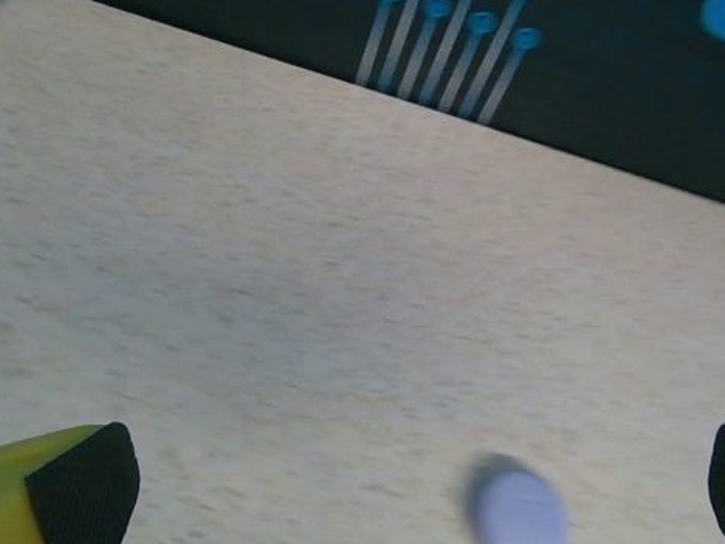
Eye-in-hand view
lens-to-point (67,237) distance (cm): 35
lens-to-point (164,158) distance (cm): 40
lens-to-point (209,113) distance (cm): 43
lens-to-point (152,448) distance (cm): 30
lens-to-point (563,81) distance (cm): 48
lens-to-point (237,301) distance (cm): 35
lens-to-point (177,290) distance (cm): 35
